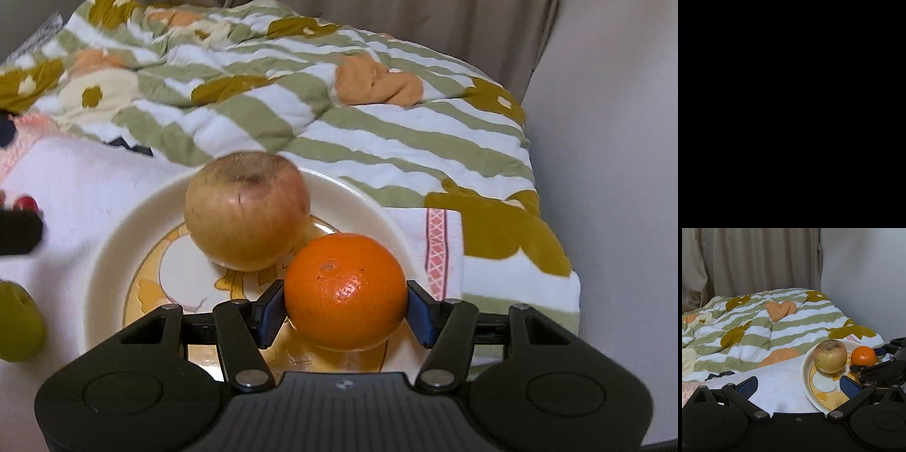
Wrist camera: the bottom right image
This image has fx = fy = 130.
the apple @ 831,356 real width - 7.0 cm.
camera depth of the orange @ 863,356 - 23.9 cm.
